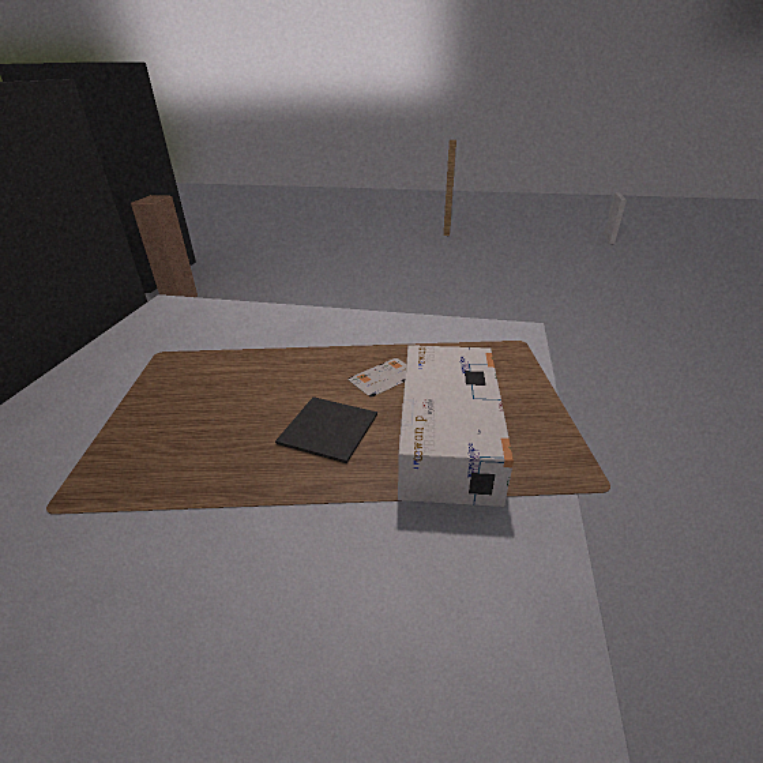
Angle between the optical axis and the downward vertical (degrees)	55
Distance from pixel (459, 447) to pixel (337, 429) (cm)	16.5
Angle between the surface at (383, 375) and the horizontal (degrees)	0
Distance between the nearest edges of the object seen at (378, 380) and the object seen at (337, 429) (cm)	3.0
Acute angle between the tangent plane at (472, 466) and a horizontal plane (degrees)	90
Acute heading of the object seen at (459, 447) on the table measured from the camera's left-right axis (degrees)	85
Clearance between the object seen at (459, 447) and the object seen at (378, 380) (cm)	0.8
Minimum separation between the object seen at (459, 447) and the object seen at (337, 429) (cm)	3.3
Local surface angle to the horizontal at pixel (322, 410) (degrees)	0
